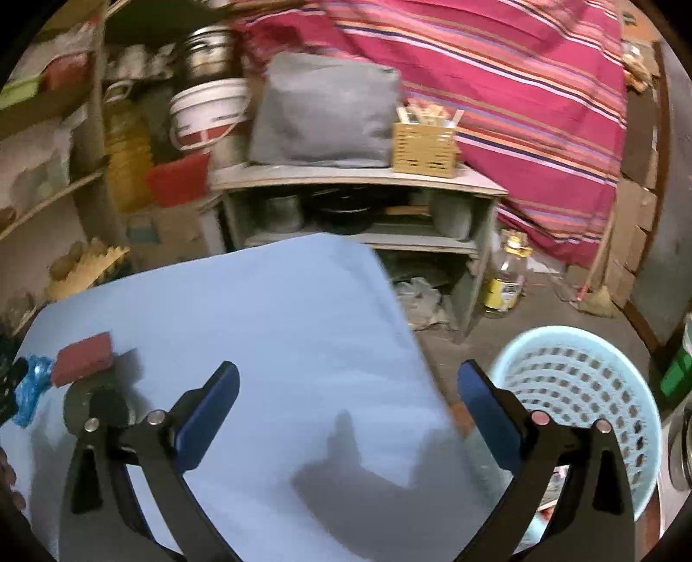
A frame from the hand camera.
Which sits further from the lens, point (505, 262) or point (153, 320)? Tell me briefly. Probably point (505, 262).
I'm wondering how far point (465, 486) is from point (136, 177). In centimeters, please. Roughly is fine. Tell me briefly. About 108 cm, straight-line.
Say which is more distant from the camera: point (488, 387) or point (481, 261). Answer in a sentence. Point (481, 261) is further.
What's the depth of point (136, 177) in this frame? In centimeters, please. Roughly is fine. Tell me briefly. Close to 64 cm.
How far does the camera sit from point (465, 486)? In centimeters, please. Roughly is fine. Tell me briefly. Maybe 13 cm.
point (538, 135) further than 35 cm from cam yes
What's the 3D distance point (505, 262) to point (538, 135)? In centimeters, please. Roughly is fine. Tell me briefly. Roughly 55 cm in a straight line.
